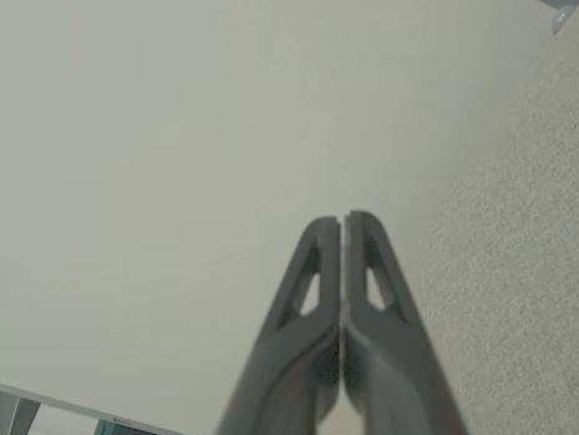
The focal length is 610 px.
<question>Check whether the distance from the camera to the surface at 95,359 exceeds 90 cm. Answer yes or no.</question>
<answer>Yes</answer>
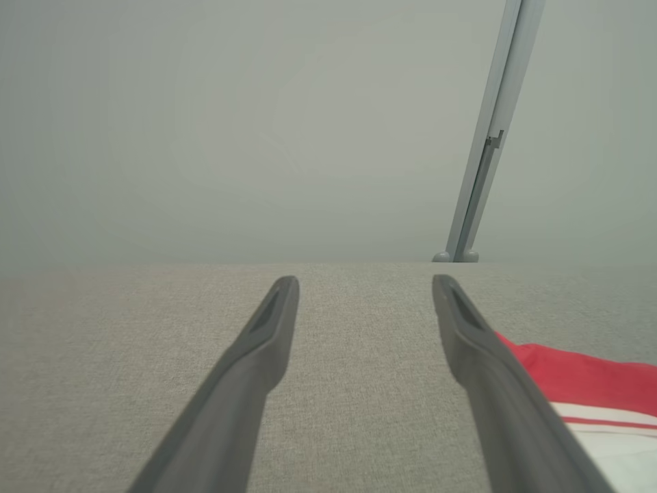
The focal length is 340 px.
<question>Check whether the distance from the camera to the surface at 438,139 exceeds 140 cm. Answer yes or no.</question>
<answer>No</answer>
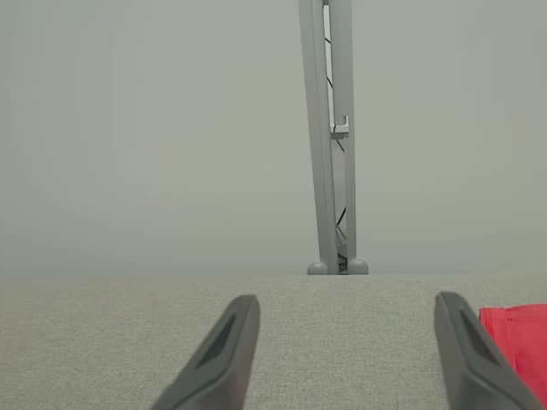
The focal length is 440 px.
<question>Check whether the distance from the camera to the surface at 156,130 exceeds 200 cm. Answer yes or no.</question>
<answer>No</answer>
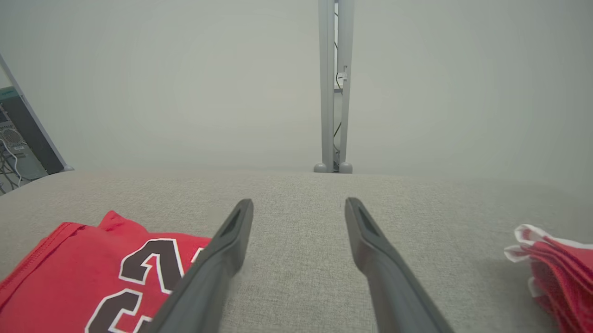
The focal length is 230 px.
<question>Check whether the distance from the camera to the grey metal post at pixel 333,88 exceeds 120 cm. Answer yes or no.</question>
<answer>No</answer>
